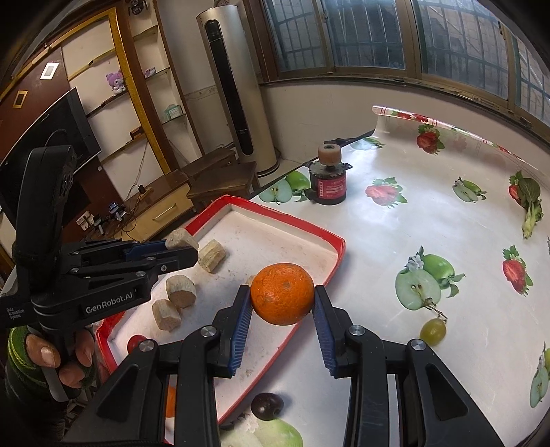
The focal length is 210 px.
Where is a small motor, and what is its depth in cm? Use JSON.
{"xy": [327, 171], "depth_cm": 30.0}
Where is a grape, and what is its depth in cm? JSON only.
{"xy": [432, 333], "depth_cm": 14.5}
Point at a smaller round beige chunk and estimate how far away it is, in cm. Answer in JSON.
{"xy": [180, 287], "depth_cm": 21.8}
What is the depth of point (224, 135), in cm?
195.7
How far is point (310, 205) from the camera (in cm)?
33.8
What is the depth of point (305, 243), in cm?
27.1
